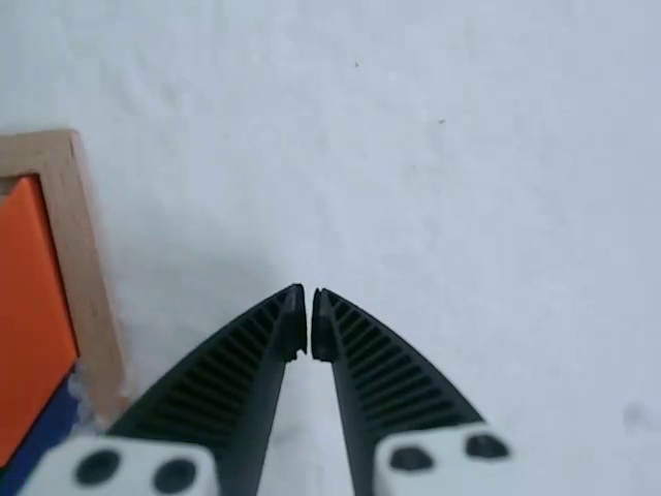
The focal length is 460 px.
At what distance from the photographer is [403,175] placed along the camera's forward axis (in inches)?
5.37

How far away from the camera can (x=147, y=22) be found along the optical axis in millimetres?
123

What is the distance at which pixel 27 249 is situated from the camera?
0.113 m

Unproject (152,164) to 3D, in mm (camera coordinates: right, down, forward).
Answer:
(-51, -22, 126)

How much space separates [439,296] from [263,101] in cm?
7.6

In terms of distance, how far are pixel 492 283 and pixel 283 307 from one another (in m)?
0.067

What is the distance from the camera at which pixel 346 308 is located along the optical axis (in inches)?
4.58

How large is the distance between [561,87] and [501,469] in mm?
117

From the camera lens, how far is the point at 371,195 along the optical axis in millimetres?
136

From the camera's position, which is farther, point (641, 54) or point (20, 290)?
point (641, 54)

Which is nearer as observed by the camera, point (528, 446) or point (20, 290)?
point (20, 290)

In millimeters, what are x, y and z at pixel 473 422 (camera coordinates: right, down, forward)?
(23, 31, 82)

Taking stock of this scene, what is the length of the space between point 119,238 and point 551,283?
0.128 m

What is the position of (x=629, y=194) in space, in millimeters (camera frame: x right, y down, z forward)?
(91, -17, 148)

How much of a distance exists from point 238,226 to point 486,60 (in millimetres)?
87

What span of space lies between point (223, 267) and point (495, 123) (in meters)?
0.090

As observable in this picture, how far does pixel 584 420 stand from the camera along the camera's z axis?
0.153 meters

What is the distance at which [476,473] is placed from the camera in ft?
0.228

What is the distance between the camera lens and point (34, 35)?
0.119 m

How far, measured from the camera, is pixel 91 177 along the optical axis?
12.3cm
